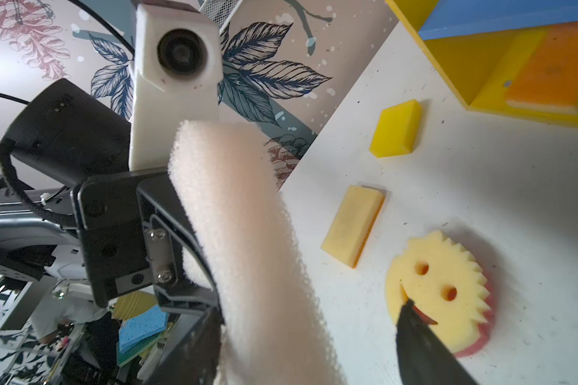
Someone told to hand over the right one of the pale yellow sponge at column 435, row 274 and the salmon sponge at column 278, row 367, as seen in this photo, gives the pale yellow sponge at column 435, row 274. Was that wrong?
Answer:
No.
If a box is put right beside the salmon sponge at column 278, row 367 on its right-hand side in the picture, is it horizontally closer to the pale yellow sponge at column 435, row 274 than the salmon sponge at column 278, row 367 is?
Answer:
Yes.
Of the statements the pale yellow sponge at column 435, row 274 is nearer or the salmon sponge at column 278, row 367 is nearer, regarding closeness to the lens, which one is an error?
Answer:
The pale yellow sponge is nearer.
